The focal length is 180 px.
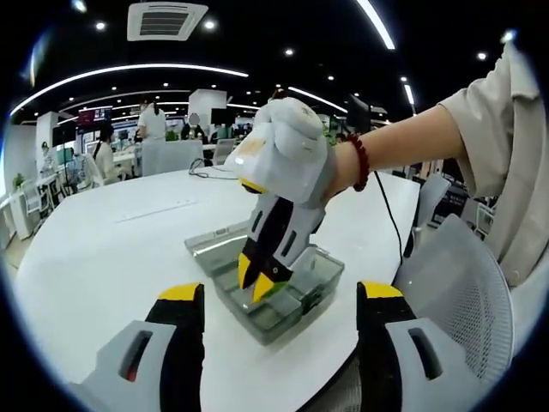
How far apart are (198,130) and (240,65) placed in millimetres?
2084

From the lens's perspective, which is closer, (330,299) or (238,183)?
(330,299)

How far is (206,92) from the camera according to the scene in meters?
4.593

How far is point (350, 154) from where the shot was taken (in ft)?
0.521

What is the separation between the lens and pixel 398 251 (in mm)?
358

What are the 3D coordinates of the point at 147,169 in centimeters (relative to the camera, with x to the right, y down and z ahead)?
(-84.7, -23.2, 93.2)

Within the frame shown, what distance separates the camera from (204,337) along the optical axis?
0.163m

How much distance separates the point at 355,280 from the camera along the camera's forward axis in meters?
0.279

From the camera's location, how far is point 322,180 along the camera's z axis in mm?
142

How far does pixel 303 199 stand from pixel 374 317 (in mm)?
97

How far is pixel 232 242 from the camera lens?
32.3 centimetres

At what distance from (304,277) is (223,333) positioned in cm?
13.6

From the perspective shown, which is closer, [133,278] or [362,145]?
[362,145]

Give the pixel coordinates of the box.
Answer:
[319,273]

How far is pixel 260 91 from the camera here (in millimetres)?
5215

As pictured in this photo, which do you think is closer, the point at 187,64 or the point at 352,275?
the point at 352,275

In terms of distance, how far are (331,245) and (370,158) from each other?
0.853 ft

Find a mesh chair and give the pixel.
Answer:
[463, 284]

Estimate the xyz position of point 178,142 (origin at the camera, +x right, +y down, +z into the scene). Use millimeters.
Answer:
(-700, -443, 1074)
